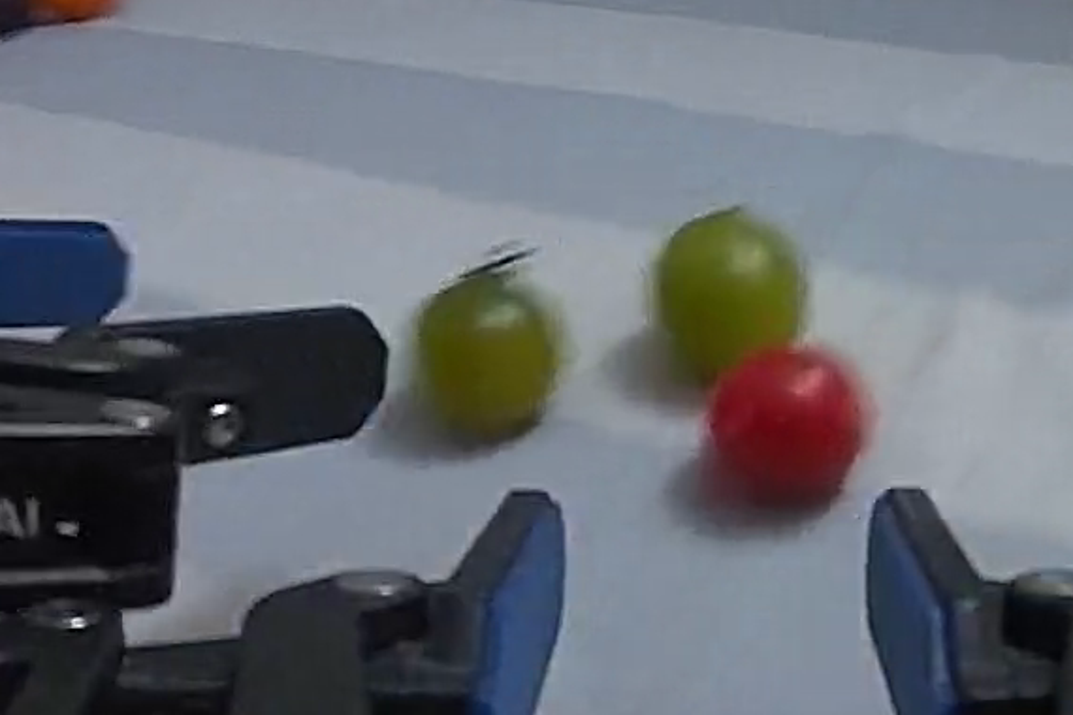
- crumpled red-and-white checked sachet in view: nope
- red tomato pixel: (x=782, y=426)
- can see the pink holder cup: nope
